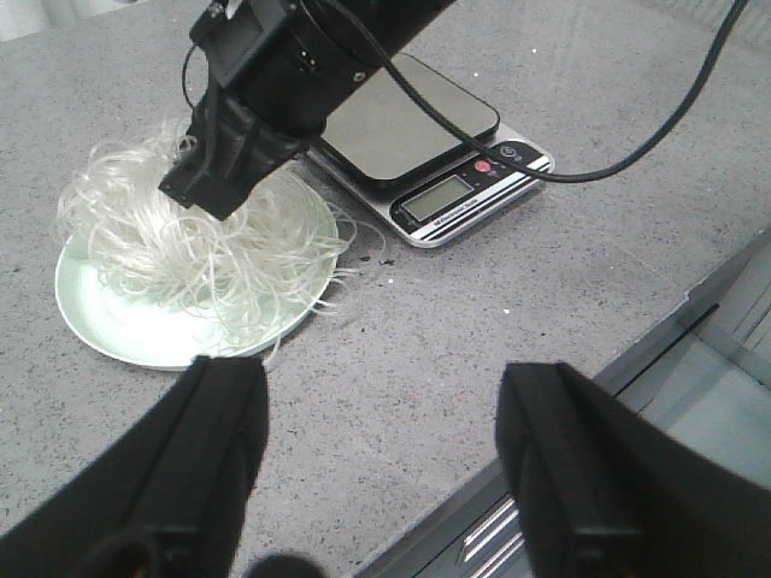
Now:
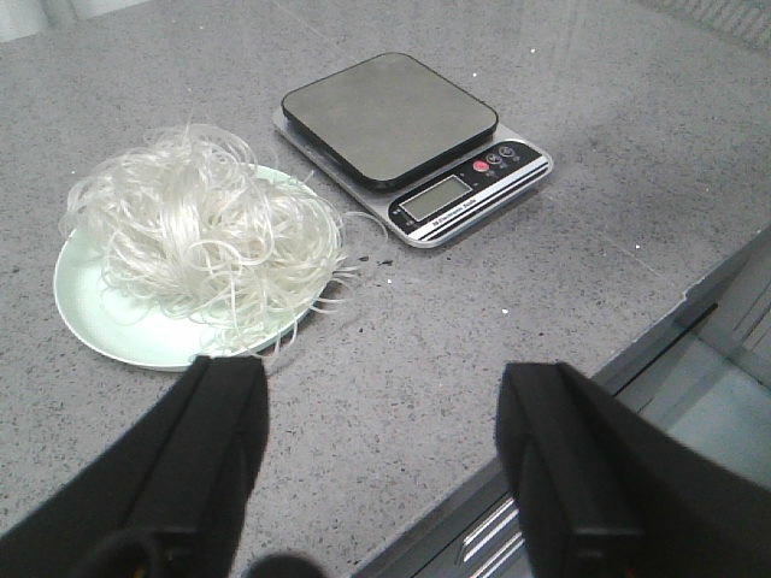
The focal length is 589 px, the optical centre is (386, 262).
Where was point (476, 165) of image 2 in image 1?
[478, 165]
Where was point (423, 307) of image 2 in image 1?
[425, 307]
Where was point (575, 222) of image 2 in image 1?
[577, 222]
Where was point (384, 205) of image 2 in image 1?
[386, 205]
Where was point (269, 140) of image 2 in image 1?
hidden
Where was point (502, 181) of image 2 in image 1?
[504, 181]
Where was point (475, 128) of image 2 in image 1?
[476, 128]
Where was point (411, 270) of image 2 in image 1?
[413, 270]
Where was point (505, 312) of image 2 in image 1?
[507, 312]
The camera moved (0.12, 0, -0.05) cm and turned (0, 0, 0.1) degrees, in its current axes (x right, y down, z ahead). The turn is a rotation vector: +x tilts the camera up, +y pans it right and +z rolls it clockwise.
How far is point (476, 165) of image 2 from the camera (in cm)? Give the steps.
Match in image 1: (478, 165)
Lens distortion: small
With the camera's turn undone = (478, 165) rotated by (0, 0, -0.1) degrees = (478, 165)
Parallax in x = 478 - 476 = 2 px, too small to triangulate
Depth by eye ~ 45.6 cm
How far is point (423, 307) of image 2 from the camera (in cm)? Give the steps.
Match in image 1: (425, 307)
Lens distortion: small
With the camera's turn undone = (425, 307) rotated by (0, 0, -0.1) degrees = (425, 307)
Parallax in x = 425 - 423 = 2 px, too small to triangulate
Depth by eye ~ 39.2 cm
